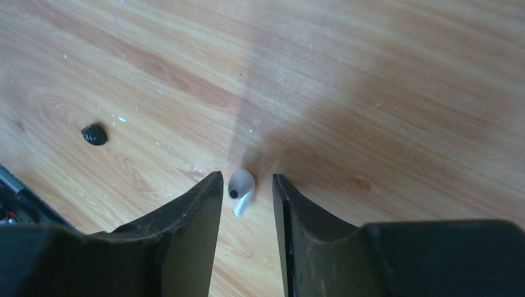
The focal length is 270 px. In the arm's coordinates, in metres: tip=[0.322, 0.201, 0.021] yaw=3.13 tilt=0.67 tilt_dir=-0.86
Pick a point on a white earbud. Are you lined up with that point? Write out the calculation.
White earbud: pixel (240, 187)
Going straight down, the gripper lands at: (257, 172)
Offset right in the image ≈ -0.009 m
Offset up in the image ≈ -0.010 m
Image right, in the arm's axes = (cos(yaw), sin(yaw)) = (cos(3.13), sin(3.13)) = (-1.000, 0.012)
Image up, in the arm's axes = (-sin(yaw), cos(yaw)) = (-0.012, -1.000)
Move = offset right * image right + offset up * image up = -0.009 * (-1.000, 0.012) + (-0.010) * (-0.012, -1.000) = (0.009, 0.010) m
New position = tip + move = (0.322, 0.201) + (0.009, 0.010) = (0.331, 0.211) m
Length of the move = sqrt(0.009^2 + 0.010^2) = 0.013 m
Lined up (within 0.02 m)? 0.013 < 0.02, so yes
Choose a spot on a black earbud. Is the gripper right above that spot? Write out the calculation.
Black earbud: pixel (95, 133)
Going straight down, the gripper lands at: (257, 172)
Offset right in the image ≈ -0.147 m
Offset up in the image ≈ 0.002 m
Image right, in the arm's axes = (cos(yaw), sin(yaw)) = (cos(3.13), sin(3.13)) = (-1.000, 0.012)
Image up, in the arm's axes = (-sin(yaw), cos(yaw)) = (-0.012, -1.000)
Move = offset right * image right + offset up * image up = -0.147 * (-1.000, 0.012) + 0.002 * (-0.012, -1.000) = (0.147, -0.004) m
New position = tip + move = (0.322, 0.201) + (0.147, -0.004) = (0.469, 0.197) m
Length of the move = sqrt(0.147^2 + (-0.004)^2) = 0.147 m
Lined up (within 0.02 m)? 0.147 >= 0.02, so no
